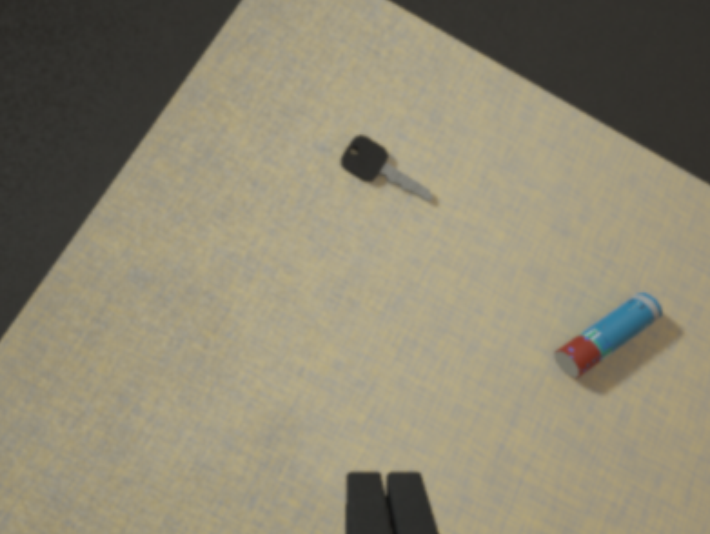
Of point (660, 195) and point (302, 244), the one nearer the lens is point (302, 244).
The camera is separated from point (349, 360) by 244 millimeters.
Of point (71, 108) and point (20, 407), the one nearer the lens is point (20, 407).
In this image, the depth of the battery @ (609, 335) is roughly 253 millimeters.
